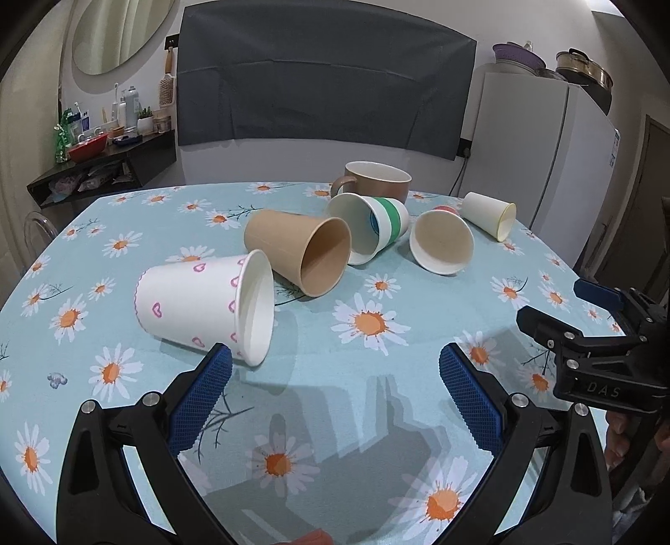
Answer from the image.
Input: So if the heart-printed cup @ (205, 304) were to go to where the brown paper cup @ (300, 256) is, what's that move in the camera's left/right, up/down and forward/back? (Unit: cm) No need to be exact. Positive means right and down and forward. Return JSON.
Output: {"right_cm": 5, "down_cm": -3, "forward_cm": 6}
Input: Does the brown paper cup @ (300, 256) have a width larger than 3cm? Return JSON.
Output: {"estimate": true}
